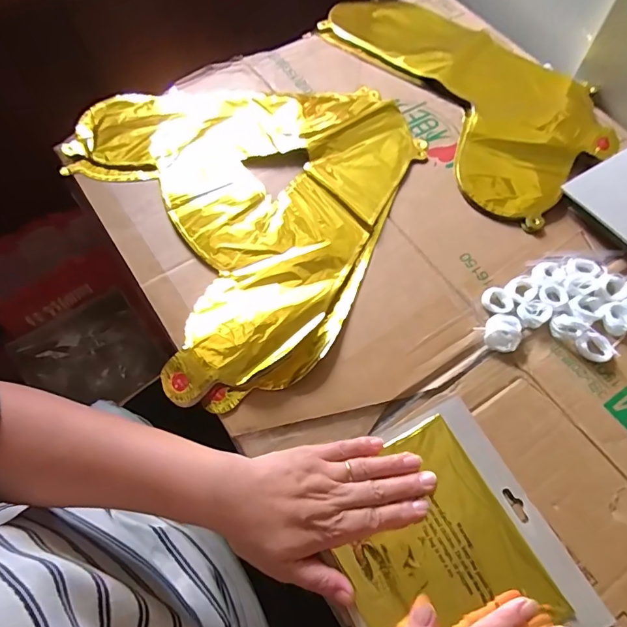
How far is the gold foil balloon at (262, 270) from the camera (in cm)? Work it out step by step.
Edges: (59, 148), (423, 148)
Actual size ≈ 38.2 cm
Apparent size = 423 - 59 = 364 px
Focal length ≈ 440 px
Distance from the camera = focal length * actual size / apparent size = 440 * 38.2 / 364 = 46.2 cm
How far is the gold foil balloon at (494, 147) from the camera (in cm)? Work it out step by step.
Edges: (337, 4), (549, 212)
Actual size ≈ 36.0 cm
Apparent size = sqrt((549 - 337)^2 + (212 - 4)^2) = 297 px
Distance from the camera = focal length * actual size / apparent size = 440 * 36.0 / 297 = 53.3 cm
